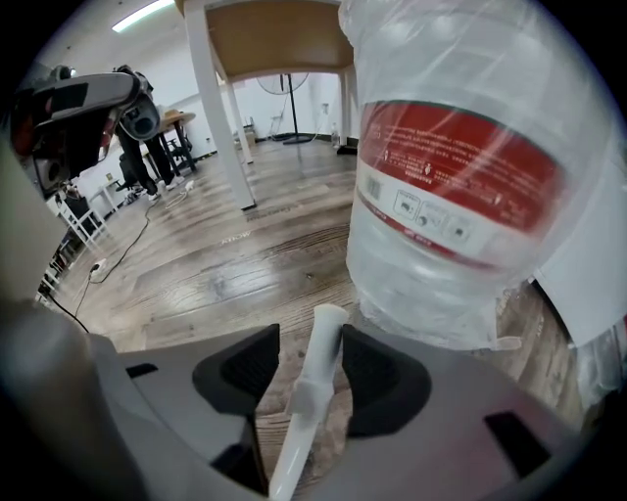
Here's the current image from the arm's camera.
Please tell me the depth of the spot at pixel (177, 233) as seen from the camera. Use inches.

17.2 in

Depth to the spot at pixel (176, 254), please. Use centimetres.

35.2 cm

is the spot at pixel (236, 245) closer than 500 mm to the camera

yes

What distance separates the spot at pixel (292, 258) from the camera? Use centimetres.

30.6 cm

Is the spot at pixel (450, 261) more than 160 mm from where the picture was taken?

no

